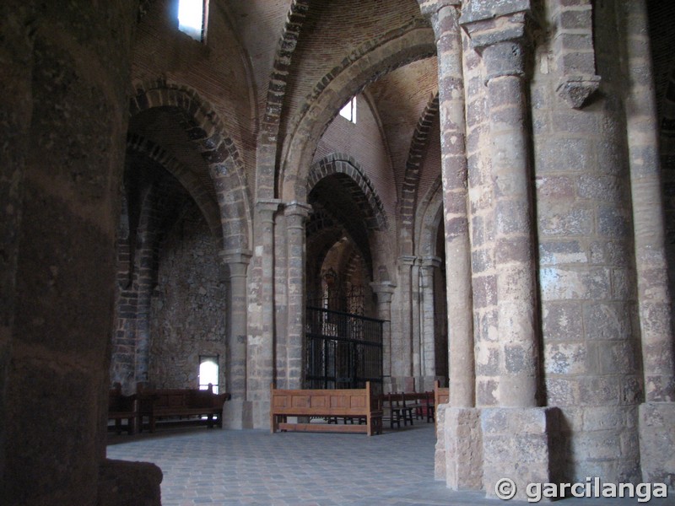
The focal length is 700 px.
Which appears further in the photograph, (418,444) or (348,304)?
(348,304)

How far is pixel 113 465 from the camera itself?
193 centimetres

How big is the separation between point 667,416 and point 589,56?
323 centimetres

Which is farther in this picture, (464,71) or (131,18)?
(464,71)

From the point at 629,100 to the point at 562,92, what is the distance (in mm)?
772

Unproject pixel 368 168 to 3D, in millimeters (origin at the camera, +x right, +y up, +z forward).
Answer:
(852, 2347, 19391)

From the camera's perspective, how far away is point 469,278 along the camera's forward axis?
21.3 feet

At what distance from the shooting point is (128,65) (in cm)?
206

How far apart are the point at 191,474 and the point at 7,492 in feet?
20.4

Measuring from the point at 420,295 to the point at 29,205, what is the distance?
19.0m

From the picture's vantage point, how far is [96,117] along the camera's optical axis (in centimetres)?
184

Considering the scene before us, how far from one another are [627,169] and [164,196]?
48.8 ft

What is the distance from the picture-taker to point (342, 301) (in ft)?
90.5

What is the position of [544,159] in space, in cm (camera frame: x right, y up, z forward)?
(189, 85, 638)

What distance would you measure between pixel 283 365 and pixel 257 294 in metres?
1.59

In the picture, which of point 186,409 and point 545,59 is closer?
point 545,59

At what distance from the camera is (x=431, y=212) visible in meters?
20.2

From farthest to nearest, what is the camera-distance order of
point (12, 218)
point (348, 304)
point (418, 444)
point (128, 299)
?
1. point (348, 304)
2. point (128, 299)
3. point (418, 444)
4. point (12, 218)

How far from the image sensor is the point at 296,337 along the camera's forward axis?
48.2 feet

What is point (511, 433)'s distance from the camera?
5699mm

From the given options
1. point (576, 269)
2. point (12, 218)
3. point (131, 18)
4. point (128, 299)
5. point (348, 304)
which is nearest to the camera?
point (12, 218)

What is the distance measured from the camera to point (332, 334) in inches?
1021

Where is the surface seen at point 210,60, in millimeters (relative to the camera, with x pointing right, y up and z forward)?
(-2628, 3990, 14500)
